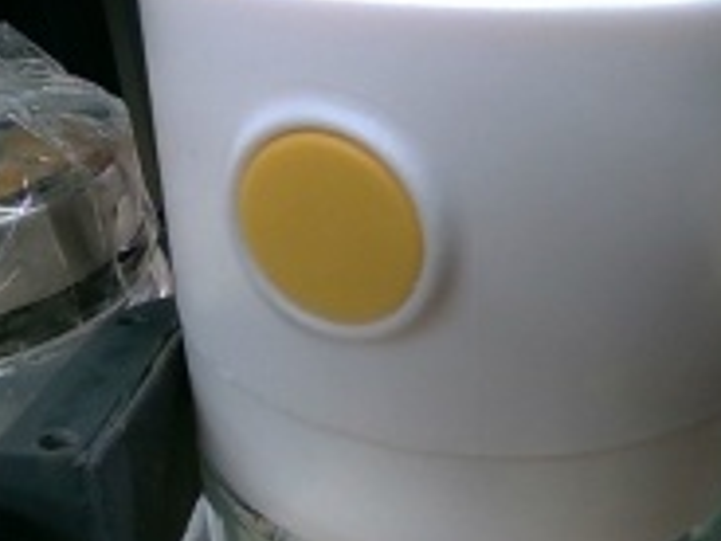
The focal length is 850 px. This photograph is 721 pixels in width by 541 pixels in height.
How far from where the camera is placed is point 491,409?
2.06 inches

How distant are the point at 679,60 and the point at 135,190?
0.105 meters

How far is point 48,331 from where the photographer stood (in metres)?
0.124

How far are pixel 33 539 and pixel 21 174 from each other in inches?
2.66

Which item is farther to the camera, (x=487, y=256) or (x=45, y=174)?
(x=45, y=174)

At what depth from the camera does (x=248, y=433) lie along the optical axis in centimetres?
6.2

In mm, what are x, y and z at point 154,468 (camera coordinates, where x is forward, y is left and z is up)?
(77, 18, -18)

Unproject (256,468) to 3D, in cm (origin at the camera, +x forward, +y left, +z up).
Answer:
(6.4, 0.8, -1.5)

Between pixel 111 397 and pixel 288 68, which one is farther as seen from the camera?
pixel 111 397

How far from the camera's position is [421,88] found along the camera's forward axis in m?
0.044

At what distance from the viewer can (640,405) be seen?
0.054m

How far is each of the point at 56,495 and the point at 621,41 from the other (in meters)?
0.051

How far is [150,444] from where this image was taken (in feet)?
0.248

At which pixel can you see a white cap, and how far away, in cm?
(472,194), 4.6 cm

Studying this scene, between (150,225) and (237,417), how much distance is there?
0.083m

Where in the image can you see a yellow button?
(331, 225)

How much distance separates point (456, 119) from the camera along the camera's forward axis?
4.4 centimetres

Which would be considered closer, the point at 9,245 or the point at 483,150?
the point at 483,150

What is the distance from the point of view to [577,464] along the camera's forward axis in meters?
0.055
